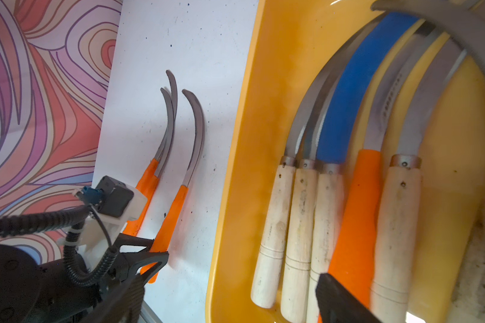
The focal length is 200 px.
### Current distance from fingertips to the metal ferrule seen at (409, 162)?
0.145 metres

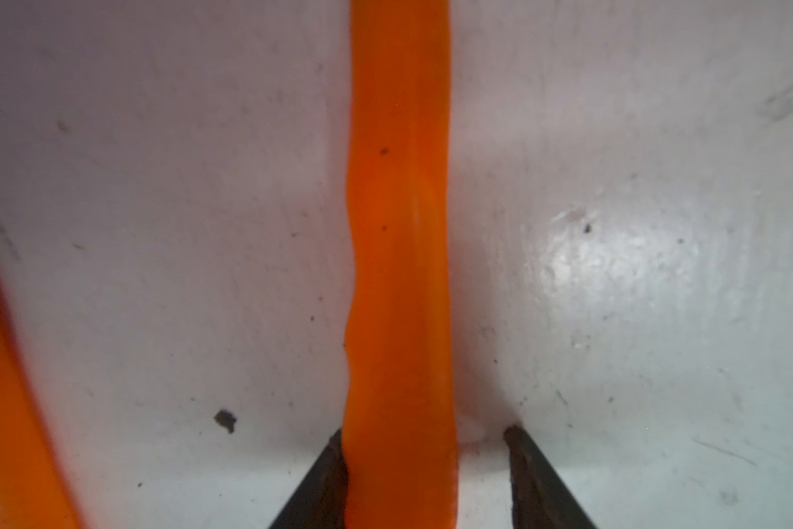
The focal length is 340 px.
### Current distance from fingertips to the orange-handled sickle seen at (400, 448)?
0.024 metres

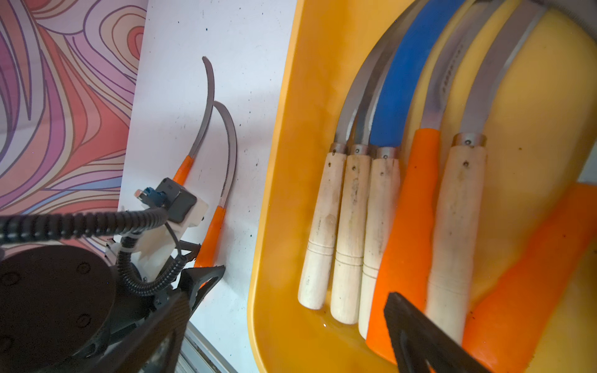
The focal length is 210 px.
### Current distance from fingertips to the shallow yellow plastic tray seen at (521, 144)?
0.172 metres

